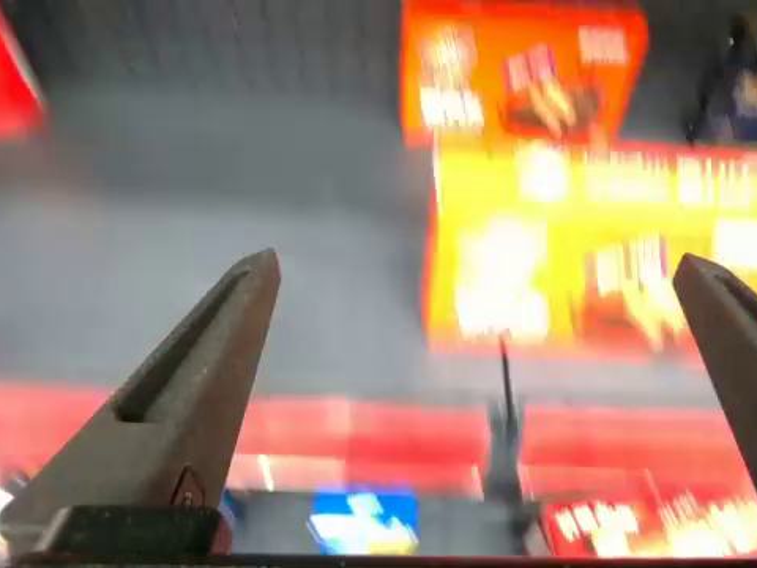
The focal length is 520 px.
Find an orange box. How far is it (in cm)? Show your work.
Position in the image: (518, 70)
Edges: (401, 72), (637, 72)
Size in the image = 637 - 401 = 236 px
Actual size ≈ 18.0 cm
Depth = focal length × actual size / size in the image = 520 × 18.0 / 236 = 39.7 cm
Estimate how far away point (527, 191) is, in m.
0.229
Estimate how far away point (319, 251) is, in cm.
33.0
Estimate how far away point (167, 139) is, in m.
0.390
